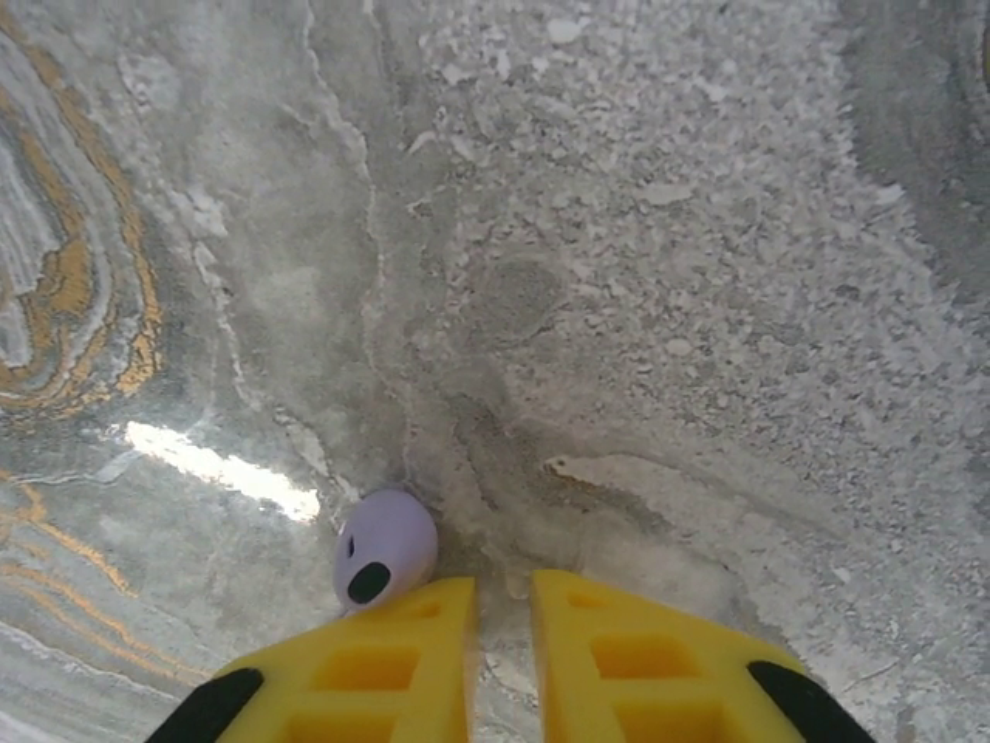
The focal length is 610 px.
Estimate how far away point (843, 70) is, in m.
0.073
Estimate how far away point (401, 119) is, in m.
0.073
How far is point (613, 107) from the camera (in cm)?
7.3
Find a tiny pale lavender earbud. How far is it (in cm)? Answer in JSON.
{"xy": [387, 545], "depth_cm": 7.6}
